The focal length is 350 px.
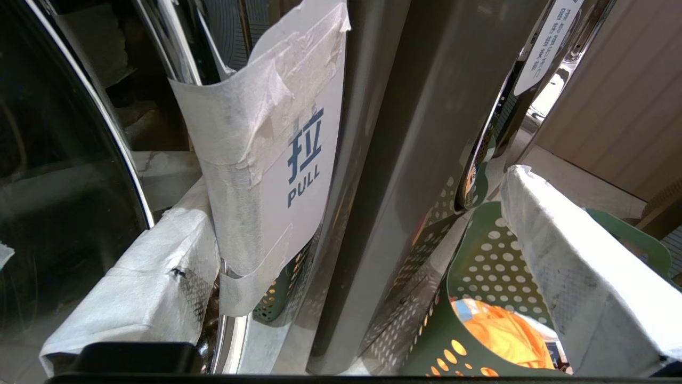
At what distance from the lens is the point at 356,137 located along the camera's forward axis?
0.187 meters

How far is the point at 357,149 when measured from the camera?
0.193 m

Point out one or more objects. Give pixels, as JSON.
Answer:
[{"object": "door-edge sticker", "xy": [287, 160]}]
